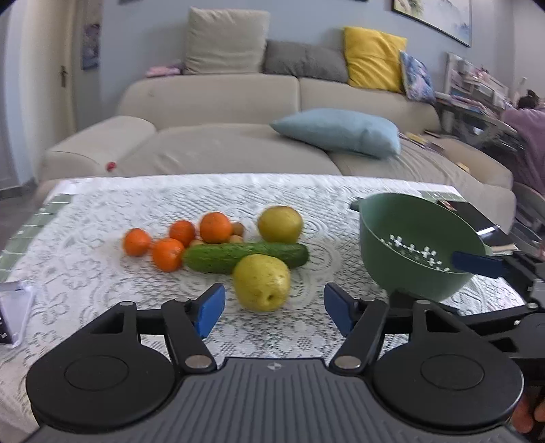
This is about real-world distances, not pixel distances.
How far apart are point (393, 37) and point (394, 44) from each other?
59 mm

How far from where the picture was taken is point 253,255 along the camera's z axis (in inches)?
10.54

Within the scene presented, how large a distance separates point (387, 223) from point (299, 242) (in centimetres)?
14.6

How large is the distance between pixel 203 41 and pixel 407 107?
1243 millimetres

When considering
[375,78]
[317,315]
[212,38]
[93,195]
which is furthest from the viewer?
[375,78]

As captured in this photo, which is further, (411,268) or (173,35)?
(173,35)

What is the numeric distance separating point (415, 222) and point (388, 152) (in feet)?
1.489

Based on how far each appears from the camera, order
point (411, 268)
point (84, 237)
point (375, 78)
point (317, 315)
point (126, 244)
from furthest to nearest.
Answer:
point (375, 78) → point (84, 237) → point (126, 244) → point (317, 315) → point (411, 268)

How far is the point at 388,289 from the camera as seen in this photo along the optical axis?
0.280 meters

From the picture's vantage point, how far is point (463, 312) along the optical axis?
0.881 feet

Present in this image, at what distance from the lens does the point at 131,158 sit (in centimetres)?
72.0

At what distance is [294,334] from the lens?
25.2 cm

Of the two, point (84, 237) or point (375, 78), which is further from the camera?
point (375, 78)

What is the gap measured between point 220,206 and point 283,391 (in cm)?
44.1

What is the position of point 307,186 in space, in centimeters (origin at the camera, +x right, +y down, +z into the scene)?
(7.6, -9.3, 57.3)

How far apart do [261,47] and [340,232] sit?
125.0cm

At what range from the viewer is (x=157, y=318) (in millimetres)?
86

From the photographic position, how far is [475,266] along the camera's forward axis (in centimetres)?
16.9

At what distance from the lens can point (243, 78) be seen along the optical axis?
115.9 cm

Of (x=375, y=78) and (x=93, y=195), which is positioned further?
(x=375, y=78)

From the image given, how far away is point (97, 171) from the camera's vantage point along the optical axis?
25.76 inches

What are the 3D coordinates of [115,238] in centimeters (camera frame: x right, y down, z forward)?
(-26.3, 1.9, 36.5)

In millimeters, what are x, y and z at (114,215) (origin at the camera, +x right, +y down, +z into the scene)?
(-310, -24, 426)
